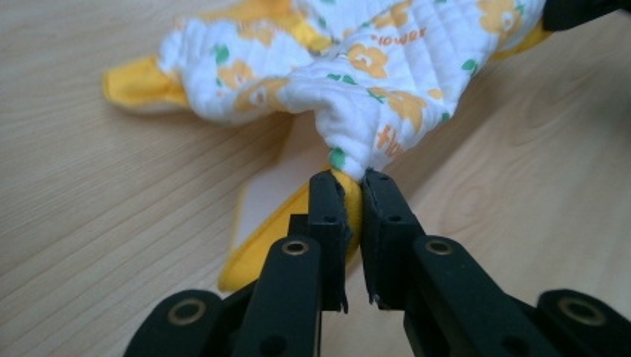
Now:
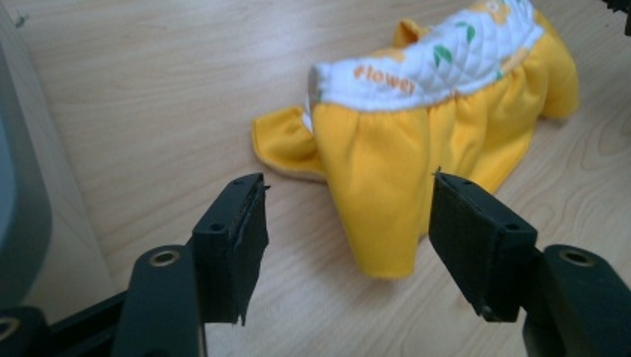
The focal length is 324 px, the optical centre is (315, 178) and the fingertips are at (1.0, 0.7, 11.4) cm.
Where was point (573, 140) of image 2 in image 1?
[502, 117]
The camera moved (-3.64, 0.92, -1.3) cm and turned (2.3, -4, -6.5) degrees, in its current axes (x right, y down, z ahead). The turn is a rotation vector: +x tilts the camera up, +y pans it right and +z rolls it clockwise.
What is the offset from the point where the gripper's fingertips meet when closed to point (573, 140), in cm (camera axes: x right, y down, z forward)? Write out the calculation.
Same point in image 1: (502, 117)
Lens distortion: small
With the camera's turn undone = (502, 117) rotated by (-2.3, 4, 6.5) degrees = (538, 152)
Shift in x = 538 − 573 = -35 px
Pixels from centre = 538 − 315 = 223 px
Depth = (focal length × move right − pixels from centre × move ahead) ÷ shift = (324 × (-3.64) − 223 × (-1.3)) ÷ (-35) = (-1179.36 − (-289.9)) ÷ (-35) = -889.46 ÷ (-35) = 25.4 cm
Right of the camera ≈ 20.5 cm
Down from the camera ≈ -3.0 cm
From the fingertips = (right, down, depth) − fingertips = (20.5, -3.0, 25.4) − (1.0, 0.7, 11.4) = (19.5, -3.7, 14.0) cm
Between the fingers? no
